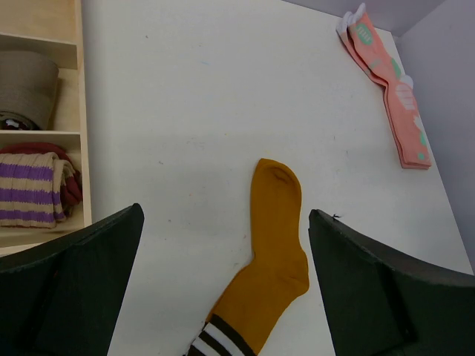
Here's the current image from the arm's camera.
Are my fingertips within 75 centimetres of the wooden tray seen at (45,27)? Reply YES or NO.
YES
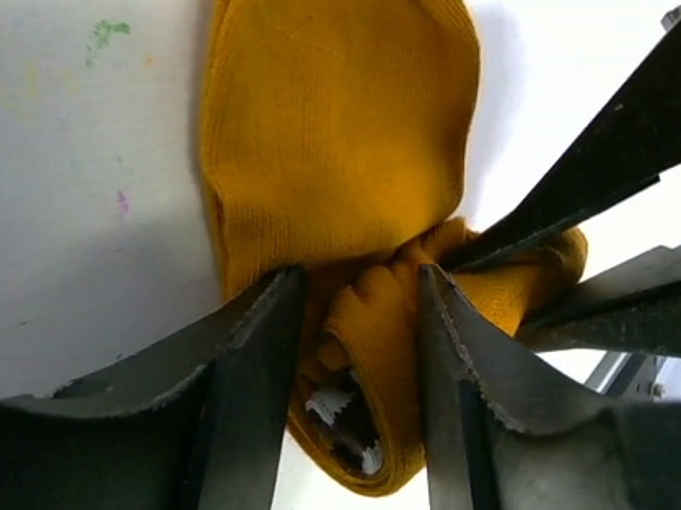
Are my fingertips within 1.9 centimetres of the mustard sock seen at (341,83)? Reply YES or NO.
NO
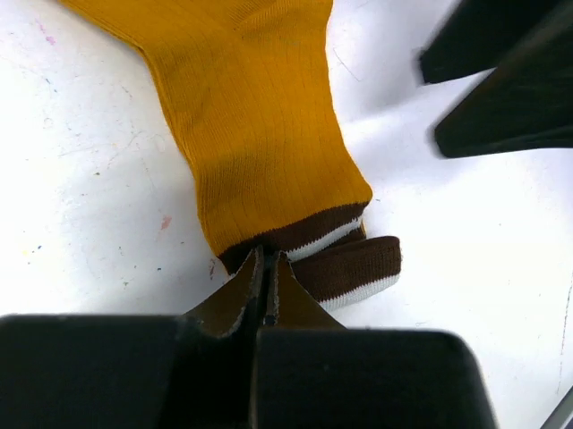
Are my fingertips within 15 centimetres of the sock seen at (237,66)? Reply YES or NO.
YES
